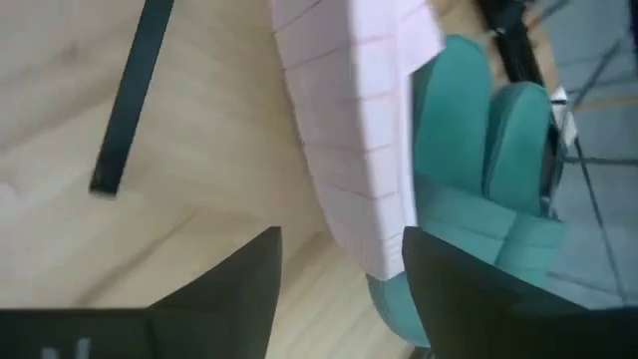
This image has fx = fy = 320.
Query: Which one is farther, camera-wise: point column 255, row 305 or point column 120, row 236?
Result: point column 120, row 236
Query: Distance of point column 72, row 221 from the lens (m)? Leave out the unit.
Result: 0.281
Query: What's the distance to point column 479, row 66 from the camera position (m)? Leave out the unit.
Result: 0.277
